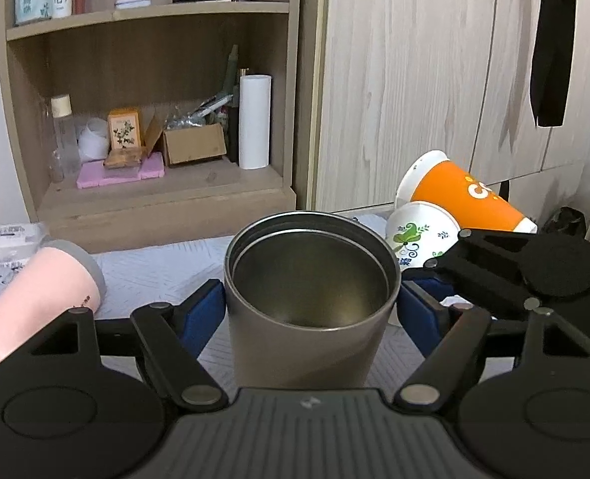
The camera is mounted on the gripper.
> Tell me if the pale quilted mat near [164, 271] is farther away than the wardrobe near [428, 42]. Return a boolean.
false
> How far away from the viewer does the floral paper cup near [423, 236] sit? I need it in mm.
approximately 262 mm
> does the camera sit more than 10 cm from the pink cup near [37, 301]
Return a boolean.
true
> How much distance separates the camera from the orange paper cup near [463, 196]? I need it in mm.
approximately 322 mm
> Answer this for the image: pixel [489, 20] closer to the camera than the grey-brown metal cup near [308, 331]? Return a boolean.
false
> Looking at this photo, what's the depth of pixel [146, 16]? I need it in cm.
approximately 44 cm
